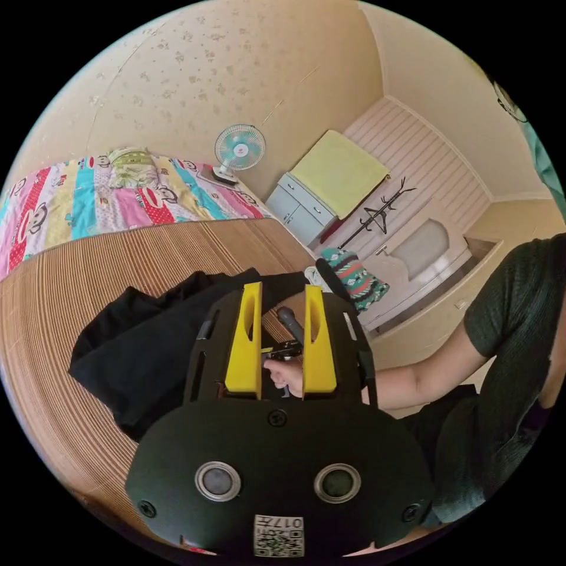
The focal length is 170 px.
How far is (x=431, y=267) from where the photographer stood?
197.0 cm

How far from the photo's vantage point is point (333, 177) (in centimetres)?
191.8

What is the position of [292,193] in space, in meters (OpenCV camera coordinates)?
(0.090, -1.309, 2.071)

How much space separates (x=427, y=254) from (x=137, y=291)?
10.179ft

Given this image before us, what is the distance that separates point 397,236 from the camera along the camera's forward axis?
6.860 feet

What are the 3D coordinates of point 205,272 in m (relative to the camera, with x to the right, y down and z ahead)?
(-0.298, -0.060, 0.574)

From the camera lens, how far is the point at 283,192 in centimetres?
210.1

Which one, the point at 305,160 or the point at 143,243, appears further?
the point at 305,160

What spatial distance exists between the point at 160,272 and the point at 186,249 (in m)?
0.159

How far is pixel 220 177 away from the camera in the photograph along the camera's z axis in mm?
1127

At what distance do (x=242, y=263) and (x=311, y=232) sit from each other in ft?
5.458

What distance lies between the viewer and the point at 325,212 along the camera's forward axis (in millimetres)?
2013

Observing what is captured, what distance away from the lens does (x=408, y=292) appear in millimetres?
2233

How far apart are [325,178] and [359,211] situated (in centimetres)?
69.4

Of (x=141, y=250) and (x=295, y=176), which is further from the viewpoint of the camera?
(x=295, y=176)

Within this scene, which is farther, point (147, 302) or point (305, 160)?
point (305, 160)

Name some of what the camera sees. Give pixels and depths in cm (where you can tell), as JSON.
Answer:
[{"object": "grey cabinet", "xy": [298, 209], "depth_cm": 212.3}, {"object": "ribbed tan mat", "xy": [71, 294]}, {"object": "small fan", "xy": [239, 151], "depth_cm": 101.0}, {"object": "colourful cartoon bedsheet", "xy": [88, 200]}]

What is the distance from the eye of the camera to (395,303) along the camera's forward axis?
7.735 ft
